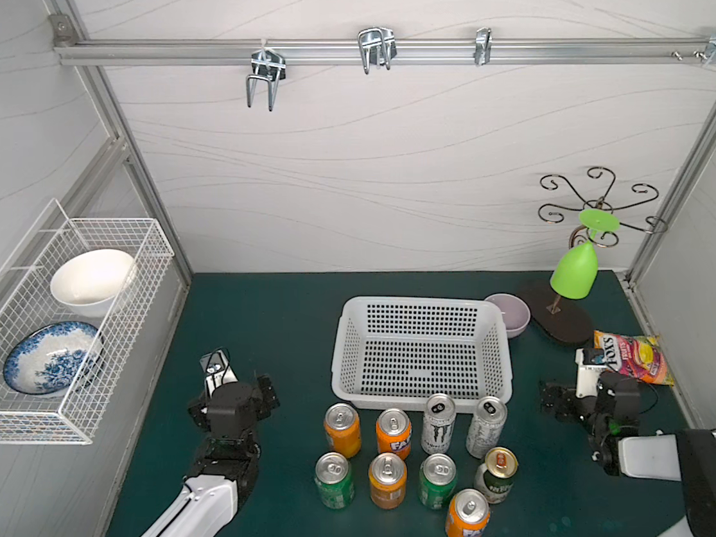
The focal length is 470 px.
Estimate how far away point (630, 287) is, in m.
1.28
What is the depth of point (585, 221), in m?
0.89
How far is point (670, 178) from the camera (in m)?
1.07
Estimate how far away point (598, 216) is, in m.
0.91
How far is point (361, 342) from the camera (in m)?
1.09
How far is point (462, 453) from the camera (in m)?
0.93
